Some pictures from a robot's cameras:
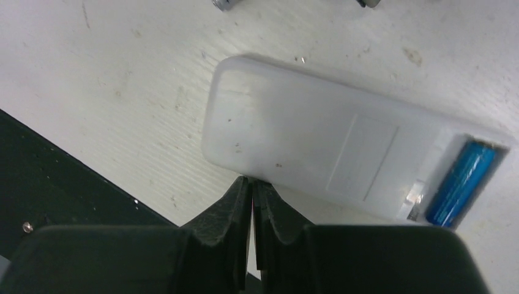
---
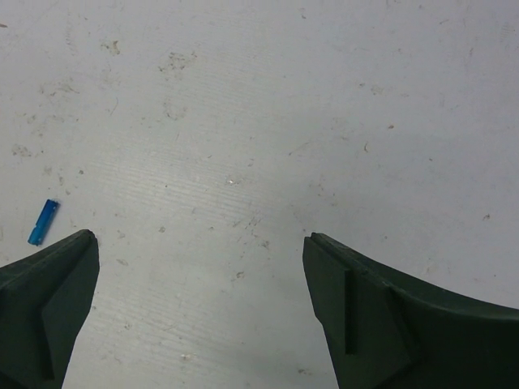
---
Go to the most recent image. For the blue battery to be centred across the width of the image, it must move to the right.
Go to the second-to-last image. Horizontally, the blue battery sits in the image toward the right.
